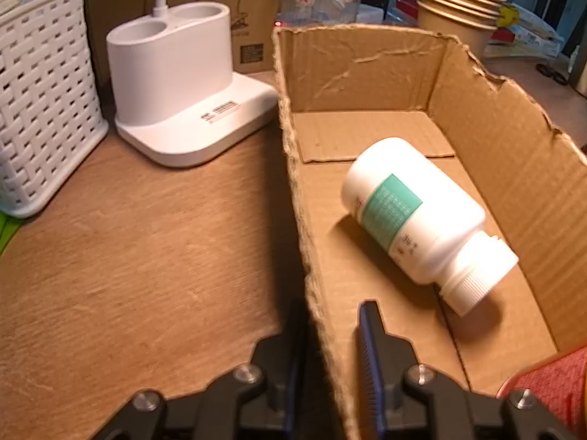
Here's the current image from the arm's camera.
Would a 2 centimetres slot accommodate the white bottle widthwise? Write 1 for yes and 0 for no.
0
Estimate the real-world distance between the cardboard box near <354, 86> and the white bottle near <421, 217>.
13 centimetres.
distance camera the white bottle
12 centimetres.
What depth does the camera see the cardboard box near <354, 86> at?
21 centimetres.
